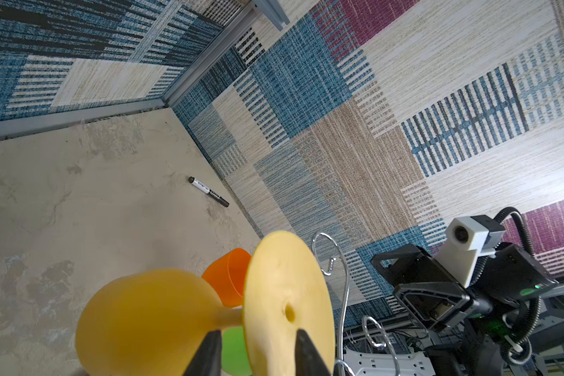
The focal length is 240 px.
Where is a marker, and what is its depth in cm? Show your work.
Position in the image: (194, 181)
Opposite edges: (188, 177), (228, 206)
Size in the image = sqrt((228 - 188)**2 + (206 - 177)**2) = 49 px
Physical size ~ 14.1 cm
Distance = focal length * physical size / size in the image = 240 * 14.1 / 49 = 69.1 cm
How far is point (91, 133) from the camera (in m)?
0.47
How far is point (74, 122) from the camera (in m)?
0.46
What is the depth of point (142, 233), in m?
0.47
